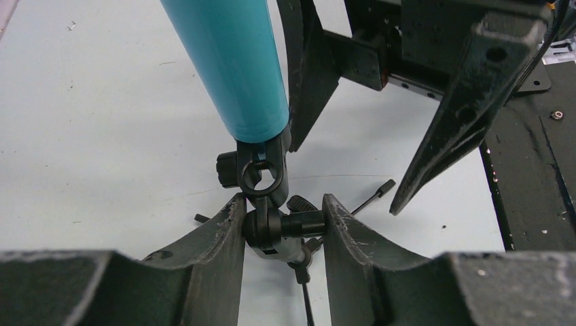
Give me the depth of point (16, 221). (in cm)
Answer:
about 35.5 cm
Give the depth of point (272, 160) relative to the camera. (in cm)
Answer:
about 13.6 cm
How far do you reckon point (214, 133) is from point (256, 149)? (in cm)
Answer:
about 24.1 cm
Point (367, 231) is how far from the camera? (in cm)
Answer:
about 9.3 cm
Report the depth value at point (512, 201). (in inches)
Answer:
about 11.3 in
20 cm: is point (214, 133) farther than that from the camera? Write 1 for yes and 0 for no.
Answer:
1
